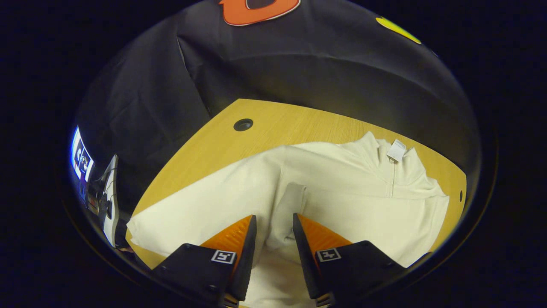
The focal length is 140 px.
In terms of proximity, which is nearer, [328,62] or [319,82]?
[328,62]

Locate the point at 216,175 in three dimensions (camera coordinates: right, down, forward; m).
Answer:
(-0.115, 0.040, 0.253)

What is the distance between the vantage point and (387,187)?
184 millimetres

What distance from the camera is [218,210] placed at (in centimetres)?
19.7

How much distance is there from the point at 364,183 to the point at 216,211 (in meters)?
0.259

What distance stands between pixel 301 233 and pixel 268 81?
0.441 m

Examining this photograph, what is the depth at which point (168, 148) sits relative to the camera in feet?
2.041

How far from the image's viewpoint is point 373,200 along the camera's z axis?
17.5cm

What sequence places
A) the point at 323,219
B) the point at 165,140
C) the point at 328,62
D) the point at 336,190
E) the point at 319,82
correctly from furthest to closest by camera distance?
the point at 165,140
the point at 319,82
the point at 328,62
the point at 336,190
the point at 323,219

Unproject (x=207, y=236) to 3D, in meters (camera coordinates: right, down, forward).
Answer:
(-0.107, 0.143, 0.165)

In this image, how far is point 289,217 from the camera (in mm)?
170

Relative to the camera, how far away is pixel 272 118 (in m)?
0.368

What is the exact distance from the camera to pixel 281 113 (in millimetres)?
380

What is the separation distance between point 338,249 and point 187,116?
0.750 meters

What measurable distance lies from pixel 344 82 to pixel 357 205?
31.2cm

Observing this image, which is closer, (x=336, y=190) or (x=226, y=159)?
(x=336, y=190)

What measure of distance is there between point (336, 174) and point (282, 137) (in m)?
0.155

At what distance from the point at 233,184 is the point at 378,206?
0.833ft

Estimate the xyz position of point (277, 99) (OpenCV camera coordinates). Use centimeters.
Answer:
(0.9, -21.8, 42.3)

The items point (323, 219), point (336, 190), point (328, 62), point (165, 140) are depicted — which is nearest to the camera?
point (323, 219)

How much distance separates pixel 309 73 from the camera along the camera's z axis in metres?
0.290

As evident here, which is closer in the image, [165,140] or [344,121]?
[344,121]

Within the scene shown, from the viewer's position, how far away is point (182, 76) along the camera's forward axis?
396 mm
